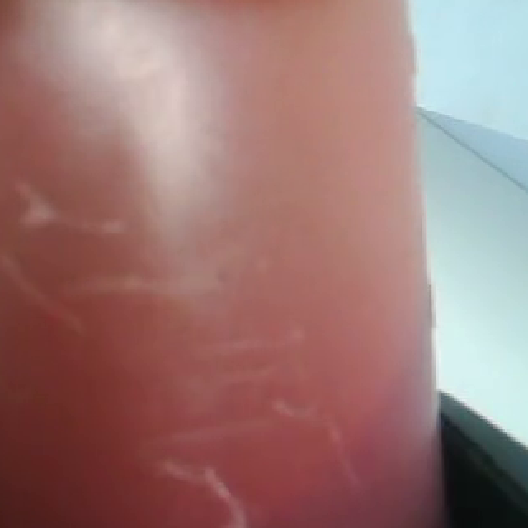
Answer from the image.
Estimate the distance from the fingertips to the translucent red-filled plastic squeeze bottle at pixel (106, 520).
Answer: about 43 millimeters
